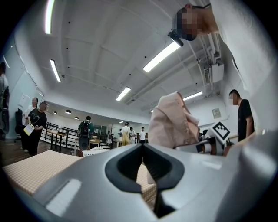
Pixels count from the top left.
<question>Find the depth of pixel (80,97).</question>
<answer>Approx. 2.91 m.</answer>
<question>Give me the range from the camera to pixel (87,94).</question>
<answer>Approx. 3.20 m.</answer>
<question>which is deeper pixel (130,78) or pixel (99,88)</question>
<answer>Pixel (99,88).</answer>
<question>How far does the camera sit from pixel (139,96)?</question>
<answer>Approx. 3.70 m.</answer>
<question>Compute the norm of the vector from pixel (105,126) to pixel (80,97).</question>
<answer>Approx. 3.74 m.</answer>
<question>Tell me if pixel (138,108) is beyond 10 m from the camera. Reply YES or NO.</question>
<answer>NO.</answer>
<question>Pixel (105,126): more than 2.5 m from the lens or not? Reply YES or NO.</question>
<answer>YES.</answer>
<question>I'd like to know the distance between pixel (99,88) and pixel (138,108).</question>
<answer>Approx. 3.09 m.</answer>
